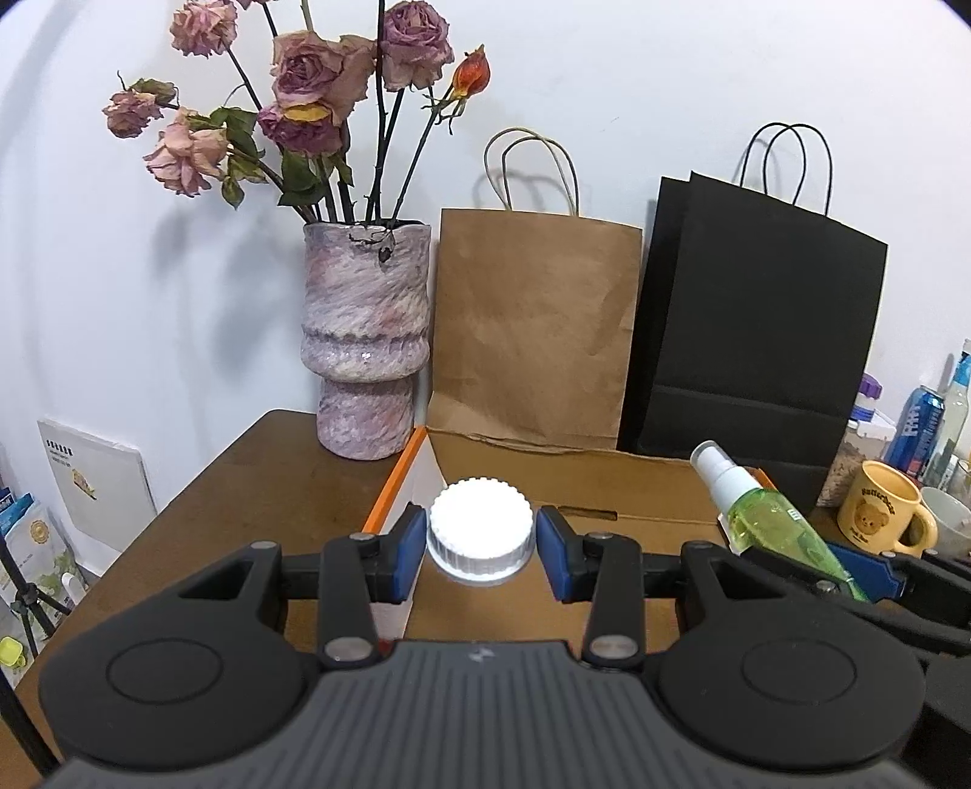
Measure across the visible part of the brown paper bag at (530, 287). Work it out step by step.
Physical size ~ 20.7 cm
Opposite edges: (437, 278), (636, 298)
Apparent size = sqrt((636 - 437)**2 + (298 - 278)**2) = 200 px
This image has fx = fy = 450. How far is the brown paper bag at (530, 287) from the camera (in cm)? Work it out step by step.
Depth = focal length * physical size / apparent size = 450 * 20.7 / 200 = 46.6 cm
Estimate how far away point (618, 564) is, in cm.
8.9
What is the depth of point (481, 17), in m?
0.369
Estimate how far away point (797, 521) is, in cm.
14.7
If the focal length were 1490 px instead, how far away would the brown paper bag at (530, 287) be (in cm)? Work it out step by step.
Depth = focal length * physical size / apparent size = 1490 * 20.7 / 200 = 154.2 cm
